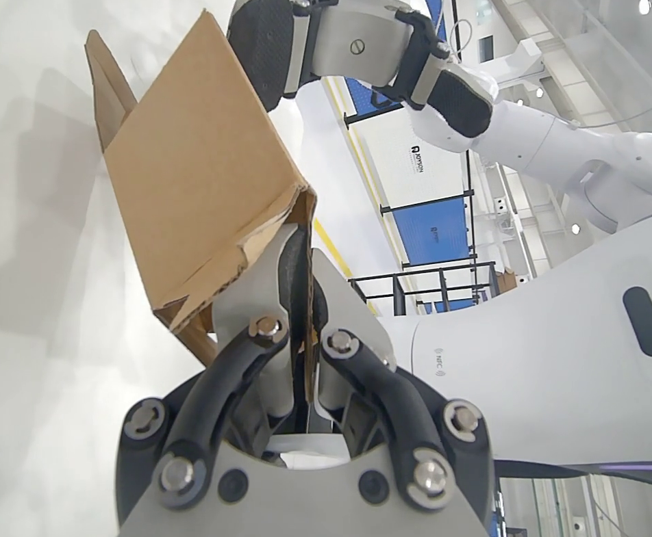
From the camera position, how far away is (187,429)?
6.5cm

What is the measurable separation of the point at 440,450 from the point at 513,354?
1.339 feet

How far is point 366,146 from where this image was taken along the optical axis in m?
3.588

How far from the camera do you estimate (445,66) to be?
0.178m

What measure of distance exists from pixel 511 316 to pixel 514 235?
522.4cm

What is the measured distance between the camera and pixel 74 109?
20.9 cm

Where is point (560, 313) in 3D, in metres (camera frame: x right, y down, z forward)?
(0.271, 0.052, 0.386)

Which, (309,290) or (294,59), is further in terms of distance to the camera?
(294,59)

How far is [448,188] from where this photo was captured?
3751 millimetres

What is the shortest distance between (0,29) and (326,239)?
224.9 cm

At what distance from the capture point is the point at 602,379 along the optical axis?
33.2 cm

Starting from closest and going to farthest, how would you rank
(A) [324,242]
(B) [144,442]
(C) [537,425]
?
1. (B) [144,442]
2. (C) [537,425]
3. (A) [324,242]

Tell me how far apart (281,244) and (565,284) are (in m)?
0.413

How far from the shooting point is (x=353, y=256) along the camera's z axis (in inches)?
116.09

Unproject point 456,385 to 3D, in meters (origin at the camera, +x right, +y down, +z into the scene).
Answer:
(0.172, 0.154, 0.443)

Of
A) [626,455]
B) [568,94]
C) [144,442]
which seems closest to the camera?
[144,442]

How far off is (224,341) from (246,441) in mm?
29

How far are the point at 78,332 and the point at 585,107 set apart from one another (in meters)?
5.932

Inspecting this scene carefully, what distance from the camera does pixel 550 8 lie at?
456.5 cm

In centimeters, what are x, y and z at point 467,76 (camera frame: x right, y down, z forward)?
(7.8, -10.6, 17.7)

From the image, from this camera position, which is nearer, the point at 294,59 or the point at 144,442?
the point at 144,442

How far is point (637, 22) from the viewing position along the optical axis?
3.362 metres

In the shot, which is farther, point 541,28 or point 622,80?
point 541,28
